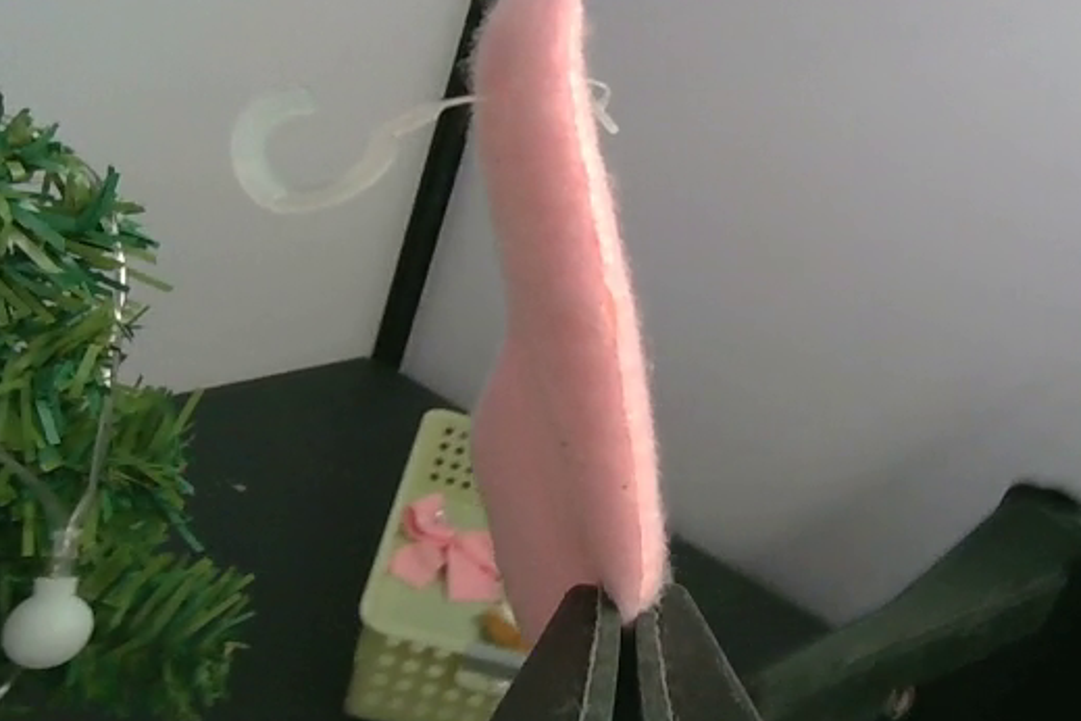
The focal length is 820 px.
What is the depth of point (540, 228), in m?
0.082
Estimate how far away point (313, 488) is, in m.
0.704
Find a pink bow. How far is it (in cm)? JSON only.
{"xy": [438, 549], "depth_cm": 66.3}
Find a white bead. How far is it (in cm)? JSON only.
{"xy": [48, 630], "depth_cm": 16.6}
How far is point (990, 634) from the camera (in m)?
0.134
